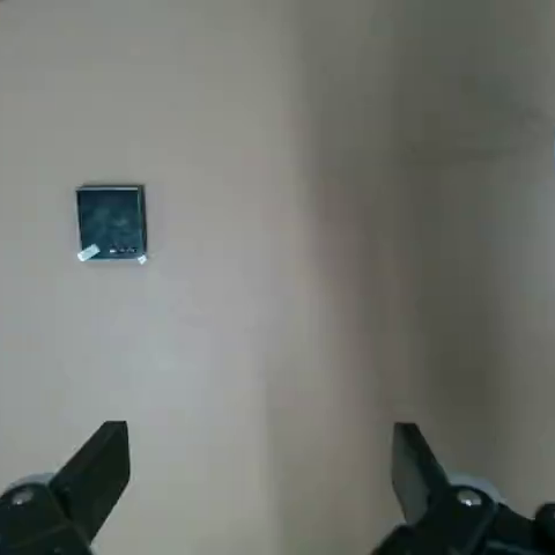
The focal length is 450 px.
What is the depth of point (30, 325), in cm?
54.9
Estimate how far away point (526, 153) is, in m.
0.544
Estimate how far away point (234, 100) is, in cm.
51.9
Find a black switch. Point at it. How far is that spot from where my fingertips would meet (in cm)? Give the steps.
Where the fingertips would meet: pixel (263, 429), depth ≈ 15.6 cm
Black switch: pixel (112, 219), depth ≈ 52.5 cm
Forward = object depth - fingertip depth = 52.5 - 15.6 = 36.9 cm
Right of the fingertips ≈ -19.7 cm
Down from the fingertips ≈ -12.7 cm
Distance = √(forward² + right² + down²) = √(36.9² + (-19.7)² + (-12.7)²) = 43.7 cm
